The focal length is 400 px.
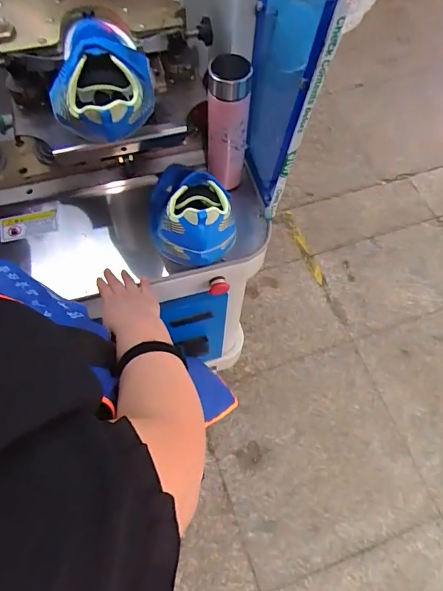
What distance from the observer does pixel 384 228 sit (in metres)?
1.656

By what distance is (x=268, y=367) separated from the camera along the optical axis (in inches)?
56.82

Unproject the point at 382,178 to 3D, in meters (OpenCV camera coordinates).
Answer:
(0.702, -0.508, 1.755)

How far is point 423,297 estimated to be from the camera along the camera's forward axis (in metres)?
1.530

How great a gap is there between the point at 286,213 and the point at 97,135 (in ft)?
3.974

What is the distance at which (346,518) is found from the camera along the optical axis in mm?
1244

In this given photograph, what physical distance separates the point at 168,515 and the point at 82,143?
57.0 centimetres

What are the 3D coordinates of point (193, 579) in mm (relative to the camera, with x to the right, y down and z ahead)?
(-81, 828, 1176)

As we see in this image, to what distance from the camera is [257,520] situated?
4.080ft

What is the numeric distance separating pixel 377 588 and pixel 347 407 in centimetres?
51.2

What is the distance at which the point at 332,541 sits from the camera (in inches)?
48.06

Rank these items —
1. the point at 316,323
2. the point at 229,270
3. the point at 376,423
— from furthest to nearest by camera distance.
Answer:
1. the point at 316,323
2. the point at 376,423
3. the point at 229,270

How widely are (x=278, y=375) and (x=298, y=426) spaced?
0.183 m

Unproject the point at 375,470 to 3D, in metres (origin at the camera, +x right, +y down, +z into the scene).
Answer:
(0.484, 0.552, 1.272)

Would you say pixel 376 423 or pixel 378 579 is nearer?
pixel 378 579

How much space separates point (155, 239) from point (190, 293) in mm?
125

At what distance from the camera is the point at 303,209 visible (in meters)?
1.725

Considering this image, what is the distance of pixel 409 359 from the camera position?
4.773 feet

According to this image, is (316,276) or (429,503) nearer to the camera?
(429,503)

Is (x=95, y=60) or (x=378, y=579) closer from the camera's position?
(x=95, y=60)

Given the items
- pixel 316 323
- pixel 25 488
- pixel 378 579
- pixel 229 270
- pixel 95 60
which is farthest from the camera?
pixel 316 323

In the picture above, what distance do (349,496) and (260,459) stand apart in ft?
0.960

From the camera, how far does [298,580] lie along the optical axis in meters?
1.181
